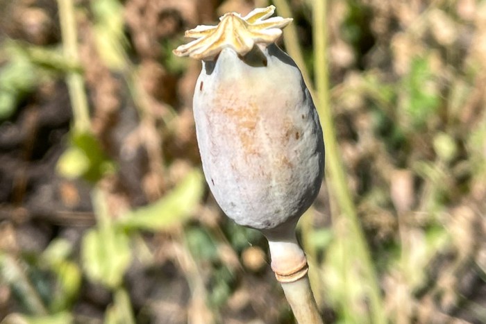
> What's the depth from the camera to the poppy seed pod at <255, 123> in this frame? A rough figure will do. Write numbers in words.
Twenty-one centimetres.
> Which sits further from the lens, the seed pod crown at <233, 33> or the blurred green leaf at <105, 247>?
The blurred green leaf.
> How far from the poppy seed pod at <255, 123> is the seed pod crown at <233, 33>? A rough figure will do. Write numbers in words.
Two centimetres.
